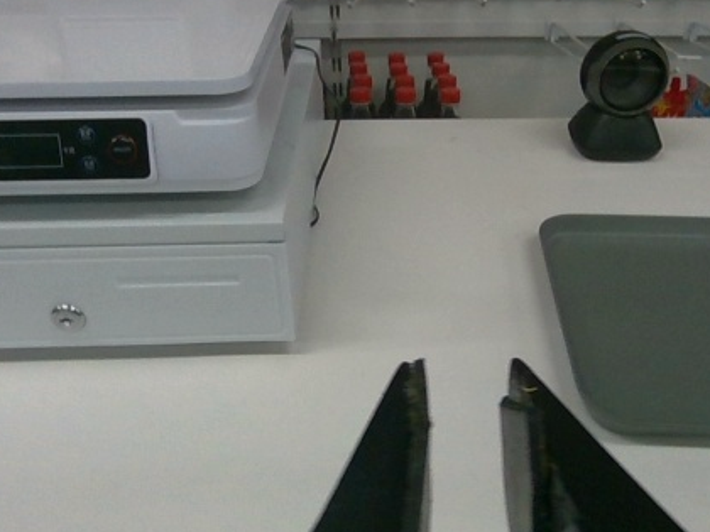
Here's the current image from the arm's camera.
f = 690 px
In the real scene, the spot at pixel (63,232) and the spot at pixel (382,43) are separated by 36.3 inches, point to point.
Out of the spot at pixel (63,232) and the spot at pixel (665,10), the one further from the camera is the spot at pixel (665,10).
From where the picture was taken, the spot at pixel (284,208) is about 17.1 inches away.
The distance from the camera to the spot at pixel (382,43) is 48.2 inches.
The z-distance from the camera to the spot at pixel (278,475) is 15.4 inches.
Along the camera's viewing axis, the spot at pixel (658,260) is 21.8 inches out.
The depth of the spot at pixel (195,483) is 15.4 inches.
